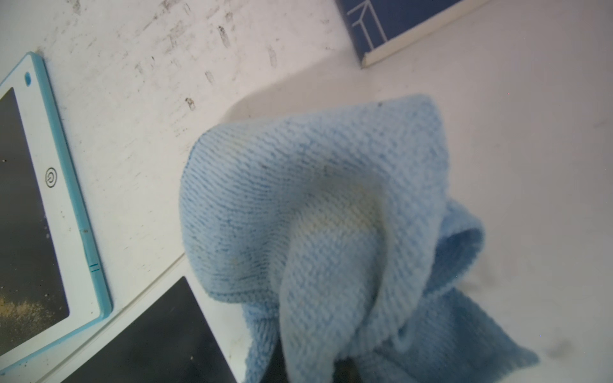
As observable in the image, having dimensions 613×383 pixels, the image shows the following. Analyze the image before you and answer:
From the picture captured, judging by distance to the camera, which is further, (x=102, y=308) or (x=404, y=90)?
(x=102, y=308)

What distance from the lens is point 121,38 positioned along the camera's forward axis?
0.448 ft

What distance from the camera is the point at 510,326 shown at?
8.0 centimetres

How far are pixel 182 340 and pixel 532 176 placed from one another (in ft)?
0.576

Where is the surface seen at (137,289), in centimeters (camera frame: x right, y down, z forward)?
(-10.2, 5.5, 12.8)

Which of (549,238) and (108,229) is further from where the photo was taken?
(108,229)

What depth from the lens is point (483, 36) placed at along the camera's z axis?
3.29 inches

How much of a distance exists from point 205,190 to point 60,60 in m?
0.181

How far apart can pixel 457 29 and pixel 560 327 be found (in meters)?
0.110

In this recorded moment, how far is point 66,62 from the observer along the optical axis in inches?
5.92

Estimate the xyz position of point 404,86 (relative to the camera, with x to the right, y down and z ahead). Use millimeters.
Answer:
(41, -41, 91)

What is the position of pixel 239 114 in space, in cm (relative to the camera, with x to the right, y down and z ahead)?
(-3.5, -3.7, 11.2)

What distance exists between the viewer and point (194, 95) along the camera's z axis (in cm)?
12.0

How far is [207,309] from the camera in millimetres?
113

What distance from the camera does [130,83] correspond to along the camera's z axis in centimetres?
13.3

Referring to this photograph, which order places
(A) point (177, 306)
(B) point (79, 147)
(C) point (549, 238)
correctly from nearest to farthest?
(C) point (549, 238) → (A) point (177, 306) → (B) point (79, 147)

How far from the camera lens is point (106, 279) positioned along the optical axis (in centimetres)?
13.5

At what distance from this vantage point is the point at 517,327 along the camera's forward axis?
0.260 ft

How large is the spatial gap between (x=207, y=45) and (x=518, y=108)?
0.147 meters

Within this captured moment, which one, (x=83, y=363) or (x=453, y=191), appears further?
(x=83, y=363)

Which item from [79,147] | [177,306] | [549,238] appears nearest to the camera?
[549,238]
